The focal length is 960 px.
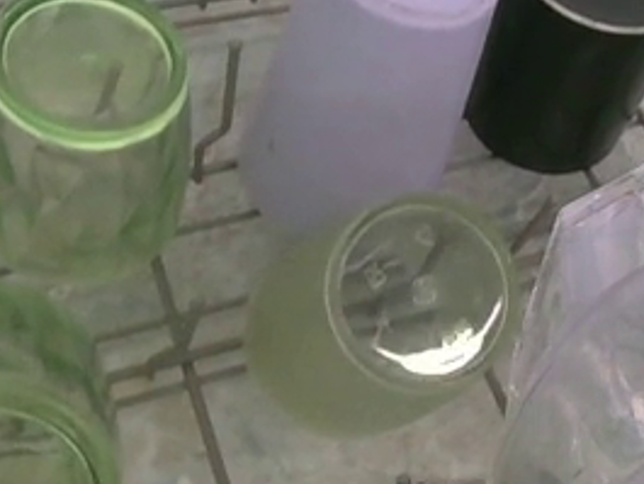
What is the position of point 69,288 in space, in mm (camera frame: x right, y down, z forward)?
(-103, 19, 419)

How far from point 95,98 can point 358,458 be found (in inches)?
6.79

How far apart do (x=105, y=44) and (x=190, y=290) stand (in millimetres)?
129

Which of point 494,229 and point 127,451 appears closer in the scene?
point 494,229

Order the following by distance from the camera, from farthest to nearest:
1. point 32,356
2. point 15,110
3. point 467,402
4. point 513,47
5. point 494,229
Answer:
point 467,402
point 513,47
point 15,110
point 494,229
point 32,356

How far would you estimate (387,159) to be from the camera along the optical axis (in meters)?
0.342

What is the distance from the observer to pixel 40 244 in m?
0.354

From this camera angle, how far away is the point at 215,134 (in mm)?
466

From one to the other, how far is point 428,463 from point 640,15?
0.196 m

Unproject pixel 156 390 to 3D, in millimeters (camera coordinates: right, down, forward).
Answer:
(-64, 59, 397)

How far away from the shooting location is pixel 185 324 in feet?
1.357

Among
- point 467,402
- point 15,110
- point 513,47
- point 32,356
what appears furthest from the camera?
point 467,402

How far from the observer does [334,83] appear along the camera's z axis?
0.319 meters

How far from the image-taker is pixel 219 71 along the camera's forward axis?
50.0 cm

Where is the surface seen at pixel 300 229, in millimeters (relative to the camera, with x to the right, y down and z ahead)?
(-8, -5, 383)

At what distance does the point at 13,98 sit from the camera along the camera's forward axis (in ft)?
1.013

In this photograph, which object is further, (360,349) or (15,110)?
(15,110)

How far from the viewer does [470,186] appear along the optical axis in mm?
465

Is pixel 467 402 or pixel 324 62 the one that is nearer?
pixel 324 62

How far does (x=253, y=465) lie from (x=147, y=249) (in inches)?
3.68

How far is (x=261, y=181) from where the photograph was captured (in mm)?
386

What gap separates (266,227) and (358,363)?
0.195 m

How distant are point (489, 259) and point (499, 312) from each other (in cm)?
1.6
